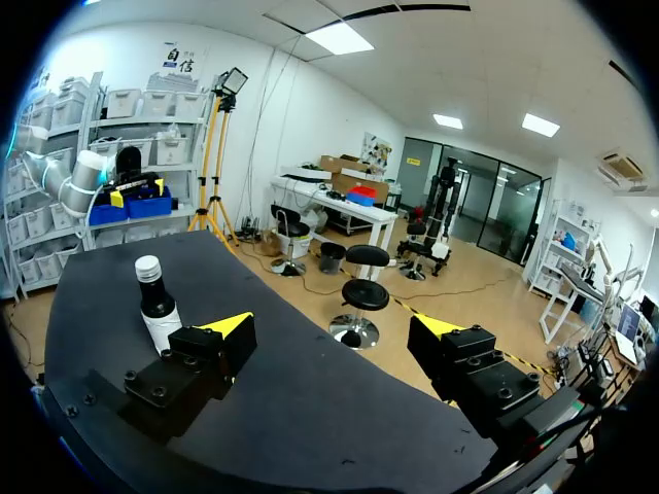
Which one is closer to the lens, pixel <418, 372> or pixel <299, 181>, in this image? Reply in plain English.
It looks like pixel <418, 372> is nearer.
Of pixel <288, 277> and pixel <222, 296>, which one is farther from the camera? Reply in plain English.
Probably pixel <288, 277>.
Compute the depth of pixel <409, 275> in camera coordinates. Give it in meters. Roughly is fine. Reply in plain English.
About 2.4 m.
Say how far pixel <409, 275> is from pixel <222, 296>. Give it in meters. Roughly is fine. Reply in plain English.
That's roughly 2.2 m.
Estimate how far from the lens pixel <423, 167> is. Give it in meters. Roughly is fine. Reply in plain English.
Roughly 4.2 m from the viewpoint.
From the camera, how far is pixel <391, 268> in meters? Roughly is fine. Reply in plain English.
Depth: 2.5 m.
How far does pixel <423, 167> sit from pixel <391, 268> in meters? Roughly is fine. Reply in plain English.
Straight line: 2.9 m.
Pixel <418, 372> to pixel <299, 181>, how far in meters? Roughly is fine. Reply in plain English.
approx 2.0 m
